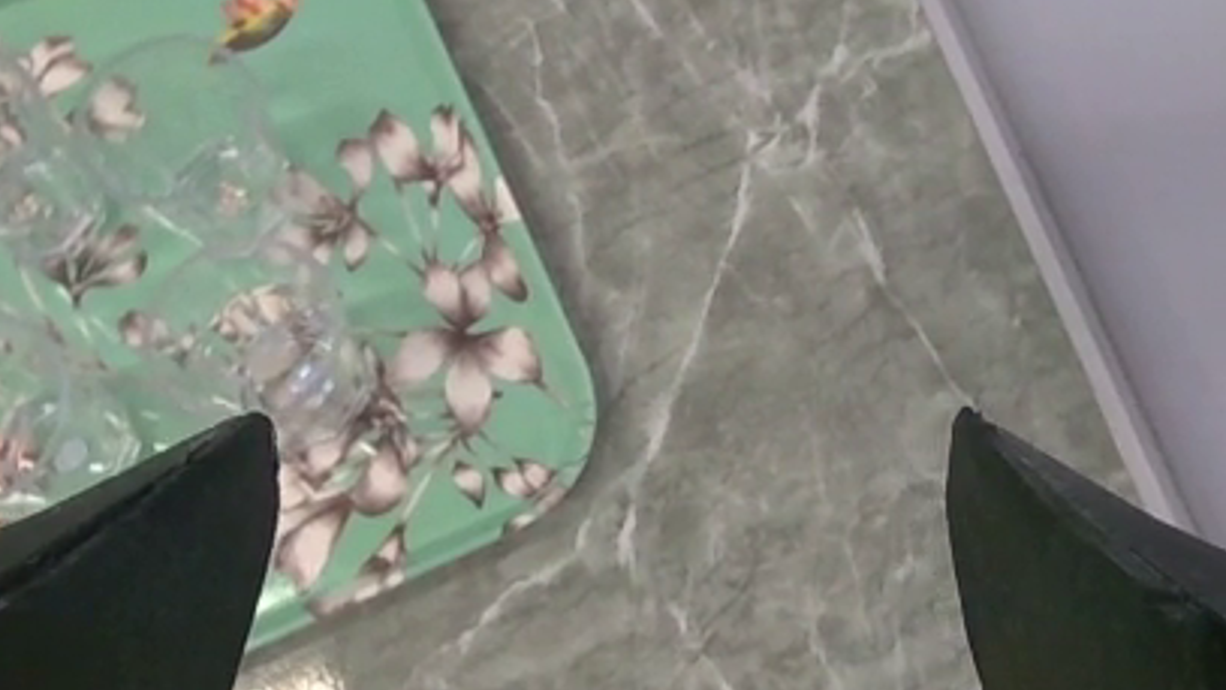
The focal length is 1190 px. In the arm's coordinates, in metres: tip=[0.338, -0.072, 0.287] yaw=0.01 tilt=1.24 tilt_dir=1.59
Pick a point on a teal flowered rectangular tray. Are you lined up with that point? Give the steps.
Teal flowered rectangular tray: at (474, 444)
Where the gripper would land if lowered vertically: (668, 641)
Gap right in the picture ≈ -0.069 m
Gap up in the picture ≈ 0.068 m
Picture right, in the arm's axes = (cos(yaw), sin(yaw)) = (cos(0.01), sin(0.01)) = (1.000, 0.010)
Picture up, in the arm's axes = (-sin(yaw), cos(yaw)) = (-0.010, 1.000)
Move = gap right × picture right + gap up × picture up = -0.069 × (1.000, 0.010) + 0.068 × (-0.010, 1.000) = (-0.070, 0.067) m
Goal = tip + move = (0.338, -0.072) + (-0.070, 0.067) = (0.268, -0.005) m
Length of the move = √((-0.070)² + 0.067²) = 0.097 m
Lined up (within 0.02 m)? 0.097 ≥ 0.02, so no
